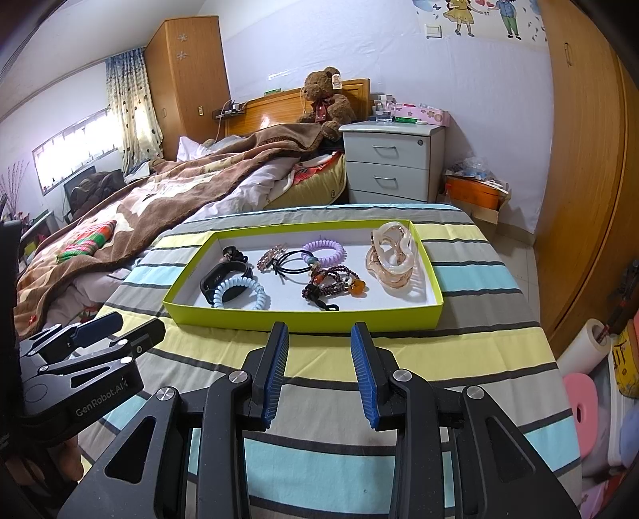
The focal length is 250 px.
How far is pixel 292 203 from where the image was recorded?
3.041 feet

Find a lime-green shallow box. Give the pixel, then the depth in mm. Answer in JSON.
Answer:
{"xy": [303, 319], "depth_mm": 204}

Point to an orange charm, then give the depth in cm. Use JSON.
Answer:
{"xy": [358, 287], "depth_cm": 25.0}

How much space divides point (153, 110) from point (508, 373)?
10.160 ft

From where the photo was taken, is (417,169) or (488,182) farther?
(488,182)

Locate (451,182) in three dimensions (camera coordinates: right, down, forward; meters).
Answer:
(0.641, -0.414, 1.007)

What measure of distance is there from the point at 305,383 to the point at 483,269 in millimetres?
242

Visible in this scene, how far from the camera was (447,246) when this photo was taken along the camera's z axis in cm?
29.7

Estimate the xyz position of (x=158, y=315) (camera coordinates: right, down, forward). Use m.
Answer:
(-0.201, 0.059, 0.260)

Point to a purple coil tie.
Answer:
(323, 249)

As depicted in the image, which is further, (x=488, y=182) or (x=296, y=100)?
(x=296, y=100)

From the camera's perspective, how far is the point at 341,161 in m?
1.076

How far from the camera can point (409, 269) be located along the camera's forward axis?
0.226 metres

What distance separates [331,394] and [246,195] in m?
0.686

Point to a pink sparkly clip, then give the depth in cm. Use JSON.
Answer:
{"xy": [268, 255], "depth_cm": 31.7}

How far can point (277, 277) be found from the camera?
28.7 centimetres

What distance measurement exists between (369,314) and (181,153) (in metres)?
2.174

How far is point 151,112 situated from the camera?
1784 millimetres

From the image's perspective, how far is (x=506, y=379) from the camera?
0.144 m

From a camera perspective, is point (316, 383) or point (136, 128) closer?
point (316, 383)

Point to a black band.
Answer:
(208, 286)

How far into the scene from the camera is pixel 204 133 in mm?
1824

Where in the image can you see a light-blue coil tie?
(239, 293)
